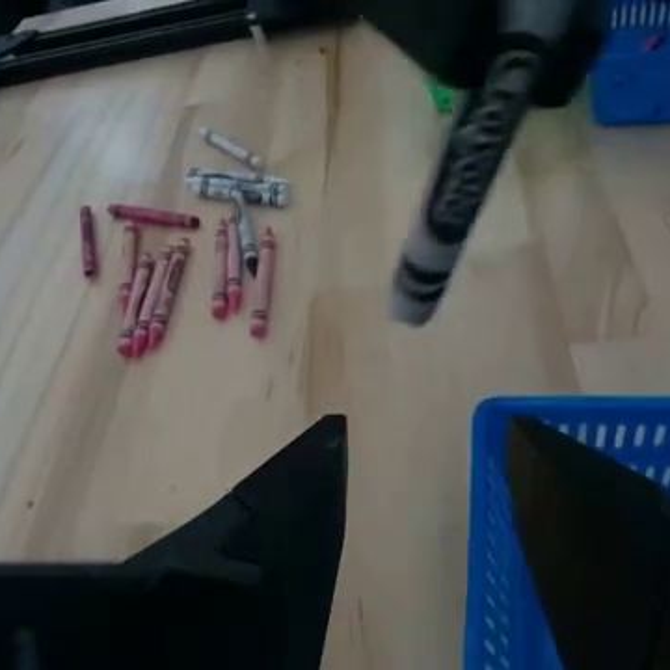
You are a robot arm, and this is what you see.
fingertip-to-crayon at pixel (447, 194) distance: 4.9cm.
